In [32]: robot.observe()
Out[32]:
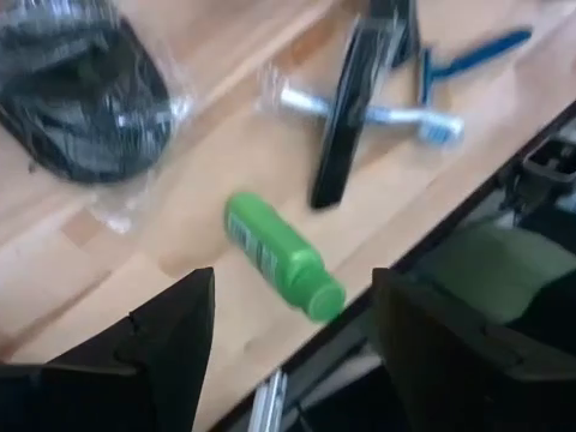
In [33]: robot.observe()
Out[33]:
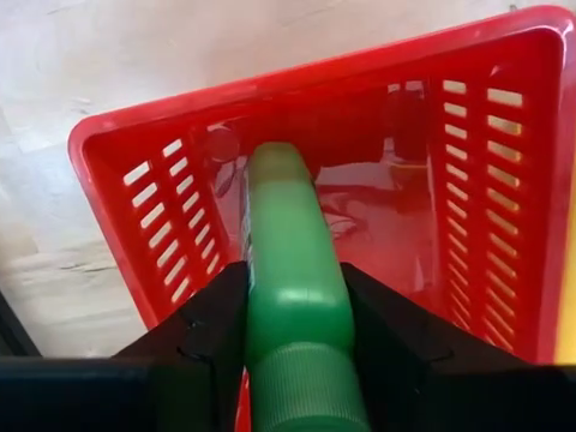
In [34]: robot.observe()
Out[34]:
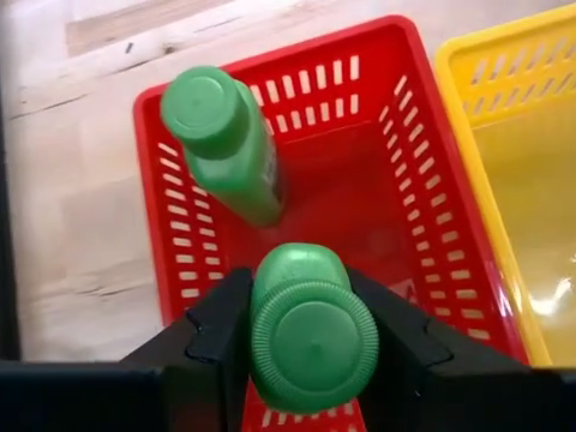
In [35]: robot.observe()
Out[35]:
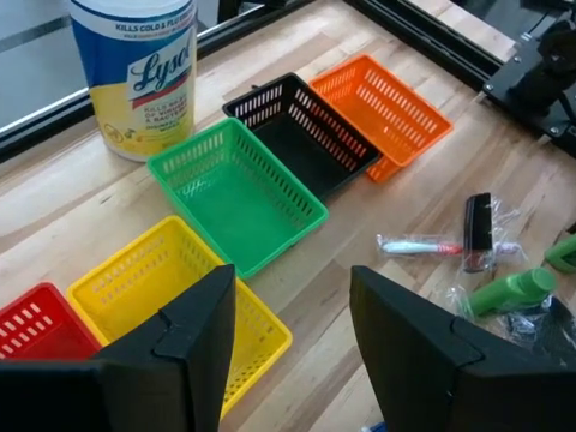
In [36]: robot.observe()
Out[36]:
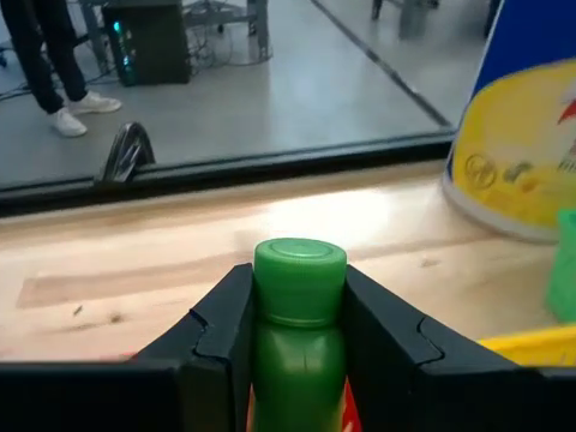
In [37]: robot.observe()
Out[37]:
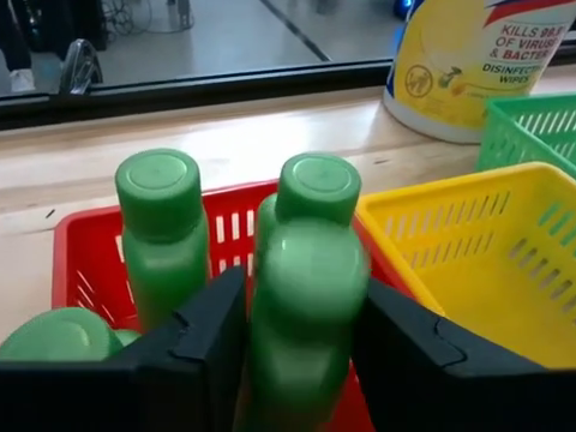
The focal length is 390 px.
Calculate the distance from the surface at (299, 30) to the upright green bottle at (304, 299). 141 in.
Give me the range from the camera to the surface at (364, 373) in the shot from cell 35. 15 in.
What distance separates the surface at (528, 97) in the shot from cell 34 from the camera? 7 in.
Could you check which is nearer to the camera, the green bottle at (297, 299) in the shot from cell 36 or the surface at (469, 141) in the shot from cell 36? The green bottle at (297, 299) in the shot from cell 36.
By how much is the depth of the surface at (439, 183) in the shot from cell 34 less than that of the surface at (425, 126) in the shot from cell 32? 6 in.
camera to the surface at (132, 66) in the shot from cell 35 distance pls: 12 in.
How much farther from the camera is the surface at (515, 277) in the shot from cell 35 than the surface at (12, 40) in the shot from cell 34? 5 in.
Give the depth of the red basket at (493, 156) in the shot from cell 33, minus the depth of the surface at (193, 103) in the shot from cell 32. -4 in.
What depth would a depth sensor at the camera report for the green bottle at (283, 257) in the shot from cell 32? 8 in.
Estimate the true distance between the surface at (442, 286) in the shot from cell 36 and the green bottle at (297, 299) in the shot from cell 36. 7 in.
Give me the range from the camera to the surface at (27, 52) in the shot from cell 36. 74 in.
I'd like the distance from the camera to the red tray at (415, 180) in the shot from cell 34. 7 in.
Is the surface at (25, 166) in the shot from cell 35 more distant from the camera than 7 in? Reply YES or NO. YES.
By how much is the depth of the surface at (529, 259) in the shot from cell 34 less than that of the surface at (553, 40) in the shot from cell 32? 7 in.
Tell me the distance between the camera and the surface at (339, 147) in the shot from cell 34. 8 in.
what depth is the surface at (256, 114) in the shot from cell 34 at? 5 in.
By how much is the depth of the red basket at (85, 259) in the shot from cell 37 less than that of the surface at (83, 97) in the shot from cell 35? 12 in.
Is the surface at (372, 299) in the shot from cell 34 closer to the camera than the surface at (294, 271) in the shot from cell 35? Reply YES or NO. YES.
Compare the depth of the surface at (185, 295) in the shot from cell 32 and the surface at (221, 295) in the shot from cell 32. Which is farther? The surface at (221, 295) in the shot from cell 32.
